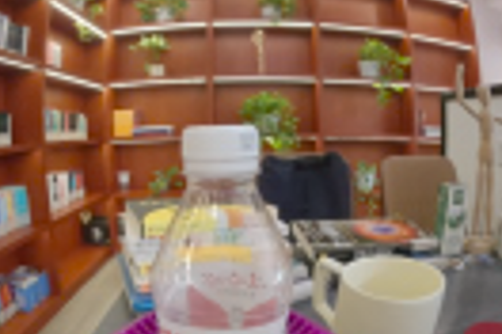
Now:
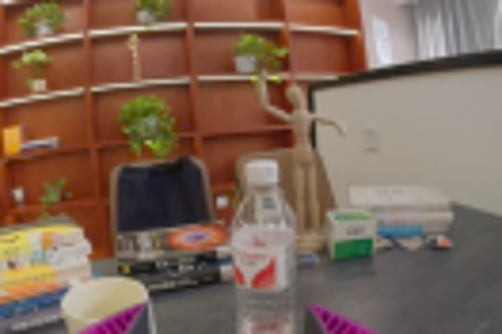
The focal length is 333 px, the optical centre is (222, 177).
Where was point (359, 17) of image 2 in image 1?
[473, 32]
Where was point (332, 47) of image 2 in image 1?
[448, 60]
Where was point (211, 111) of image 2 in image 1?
[332, 114]
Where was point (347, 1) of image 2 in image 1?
[462, 16]
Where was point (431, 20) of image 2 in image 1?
out of view
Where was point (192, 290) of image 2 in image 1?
hidden
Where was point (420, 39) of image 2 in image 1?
out of view
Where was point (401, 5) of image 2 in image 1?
out of view
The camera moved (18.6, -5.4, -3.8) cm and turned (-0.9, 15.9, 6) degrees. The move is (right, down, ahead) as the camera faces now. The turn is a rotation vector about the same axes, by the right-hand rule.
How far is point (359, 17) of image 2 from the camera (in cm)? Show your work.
In image 1: (473, 32)
Lens distortion: too large to triangulate
Depth by eye ≈ 257.9 cm
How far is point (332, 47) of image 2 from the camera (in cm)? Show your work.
In image 1: (448, 60)
Lens distortion: too large to triangulate
Depth by eye ≈ 275.0 cm
